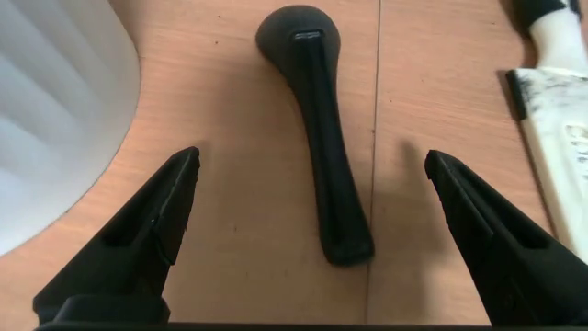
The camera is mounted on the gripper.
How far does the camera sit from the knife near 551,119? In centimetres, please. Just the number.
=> 17.4
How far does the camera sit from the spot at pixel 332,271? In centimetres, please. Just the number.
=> 13.9
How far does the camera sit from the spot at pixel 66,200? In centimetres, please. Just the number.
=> 13.7
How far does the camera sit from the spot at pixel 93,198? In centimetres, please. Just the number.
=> 14.5
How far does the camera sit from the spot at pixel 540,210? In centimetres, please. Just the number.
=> 15.9
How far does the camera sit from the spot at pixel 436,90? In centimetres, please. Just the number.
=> 19.3
